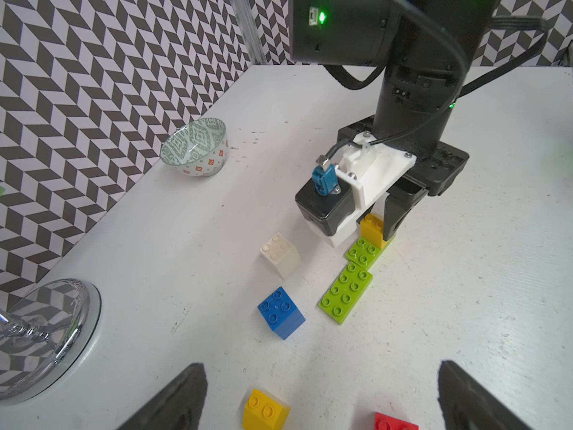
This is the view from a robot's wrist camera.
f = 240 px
### Gripper needs to go left or right to reach the white brick at pixel (280,254)?
Left.

### How far away from the fingertips is the blue brick at pixel (281,312)?
Approx. 0.147 m.

### Along the approach direction, how far is the white brick at pixel (280,254) past the fingertips?
Approx. 0.169 m.

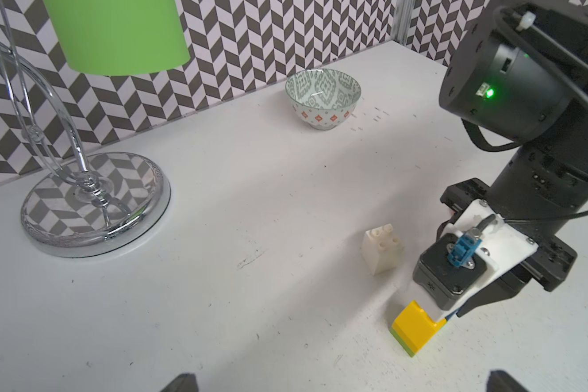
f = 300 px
### Gripper needs to go left or right to reach the white brick at pixel (382,249)?
Right.

### Along the approach direction, how far is the white brick at pixel (382,249) past the fingertips?
Approx. 0.187 m.

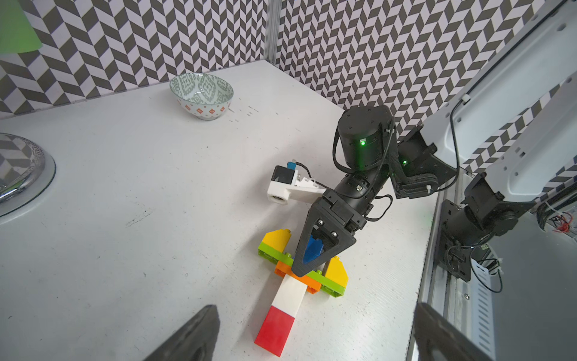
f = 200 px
### Gripper needs to go left or right to reach the blue prong at pixel (312,249)?
Right.

### Along the approach direction, how far is the blue prong at pixel (312,249) past the fingertips?
Approx. 0.127 m.

